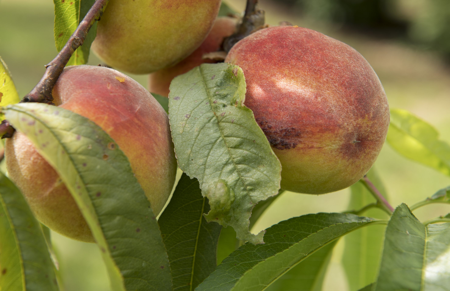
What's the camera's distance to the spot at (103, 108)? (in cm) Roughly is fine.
20 centimetres from the camera.

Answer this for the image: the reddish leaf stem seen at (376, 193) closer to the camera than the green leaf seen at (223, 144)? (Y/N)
N

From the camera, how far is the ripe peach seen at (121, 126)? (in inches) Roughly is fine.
I'd estimate 8 inches.

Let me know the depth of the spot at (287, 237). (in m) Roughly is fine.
About 0.23 metres from the camera.

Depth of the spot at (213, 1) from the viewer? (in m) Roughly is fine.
Depth: 0.25 metres.

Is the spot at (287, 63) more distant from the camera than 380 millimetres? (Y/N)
N

